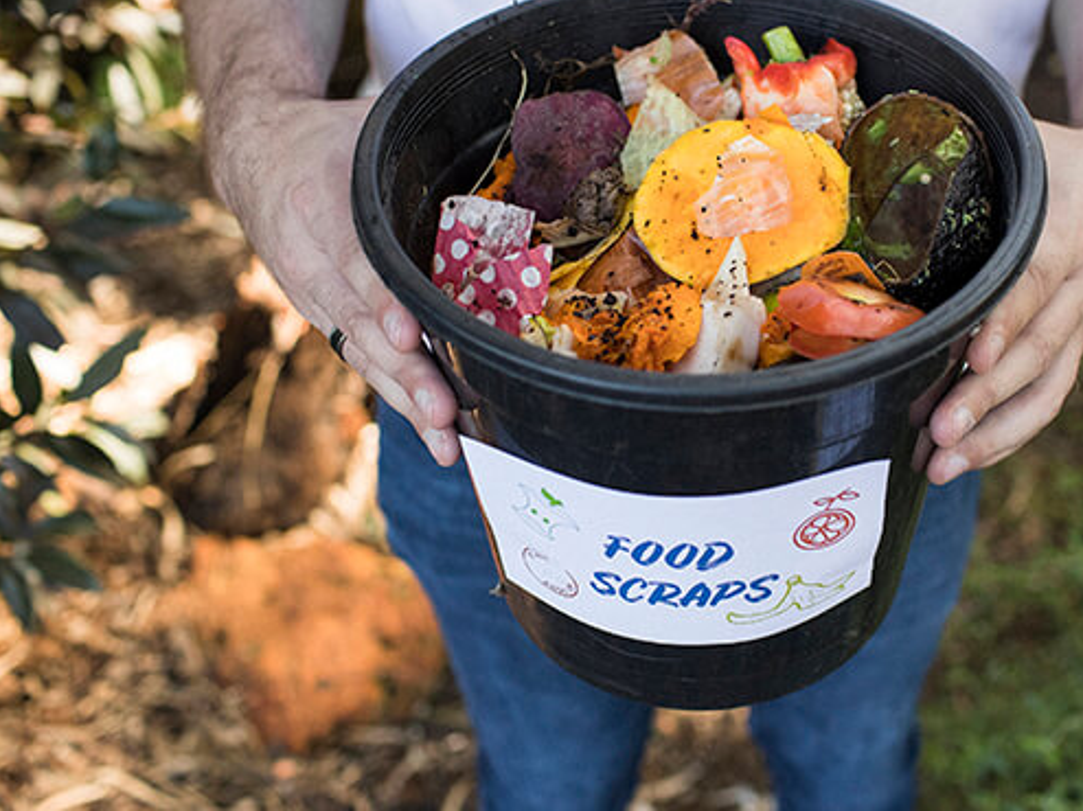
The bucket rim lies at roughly 71 cm from the camera.
